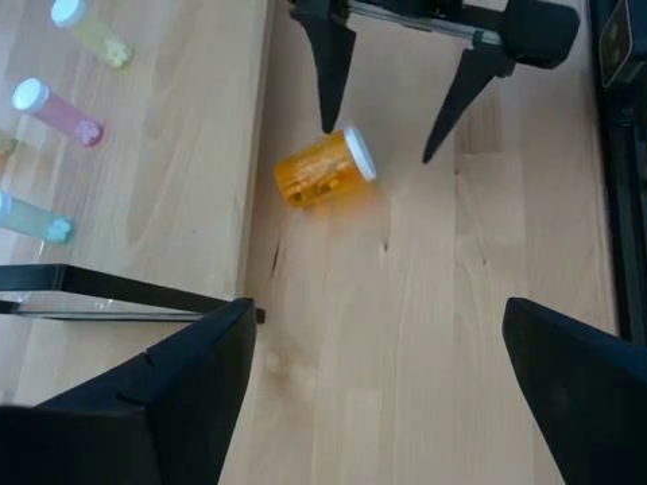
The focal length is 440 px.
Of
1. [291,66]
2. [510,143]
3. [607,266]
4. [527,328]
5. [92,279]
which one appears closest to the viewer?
[527,328]

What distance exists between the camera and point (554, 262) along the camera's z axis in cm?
28.5

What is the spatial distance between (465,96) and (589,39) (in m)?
0.15

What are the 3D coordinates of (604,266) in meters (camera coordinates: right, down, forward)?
(0.182, 0.015, 0.275)

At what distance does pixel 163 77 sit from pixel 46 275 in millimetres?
257

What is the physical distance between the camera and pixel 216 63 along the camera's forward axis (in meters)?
0.36

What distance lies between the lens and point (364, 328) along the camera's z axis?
0.31 metres

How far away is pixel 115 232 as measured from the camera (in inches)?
13.72

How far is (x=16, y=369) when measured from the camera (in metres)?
0.40

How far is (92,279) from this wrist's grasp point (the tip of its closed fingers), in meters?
0.14

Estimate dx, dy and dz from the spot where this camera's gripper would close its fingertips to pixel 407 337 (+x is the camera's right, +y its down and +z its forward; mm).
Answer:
(45, 46, 191)

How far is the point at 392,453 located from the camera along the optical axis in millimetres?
282

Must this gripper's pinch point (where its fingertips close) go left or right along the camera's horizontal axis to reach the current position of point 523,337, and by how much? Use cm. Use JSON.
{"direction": "right", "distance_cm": 3.0}

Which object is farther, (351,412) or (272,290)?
(272,290)

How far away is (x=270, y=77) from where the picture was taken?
1.315 feet

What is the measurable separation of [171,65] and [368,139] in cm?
18.4

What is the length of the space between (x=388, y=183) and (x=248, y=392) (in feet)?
0.62

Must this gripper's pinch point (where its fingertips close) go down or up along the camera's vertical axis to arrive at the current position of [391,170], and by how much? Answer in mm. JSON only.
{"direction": "up", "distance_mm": 76}

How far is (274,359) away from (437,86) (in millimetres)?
248

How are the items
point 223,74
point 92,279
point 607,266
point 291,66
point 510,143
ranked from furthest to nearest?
1. point 291,66
2. point 223,74
3. point 510,143
4. point 607,266
5. point 92,279

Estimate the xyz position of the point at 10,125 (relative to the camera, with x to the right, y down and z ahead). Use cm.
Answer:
(-35.3, -13.1, 49.8)

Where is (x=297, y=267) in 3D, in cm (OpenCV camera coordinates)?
(-2.0, 1.9, 34.0)

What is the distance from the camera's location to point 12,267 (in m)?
0.18

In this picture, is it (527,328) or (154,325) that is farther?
(154,325)

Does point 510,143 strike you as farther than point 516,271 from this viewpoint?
Yes

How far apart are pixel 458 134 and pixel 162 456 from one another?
12.45 inches

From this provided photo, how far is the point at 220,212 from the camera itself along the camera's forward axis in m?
0.32
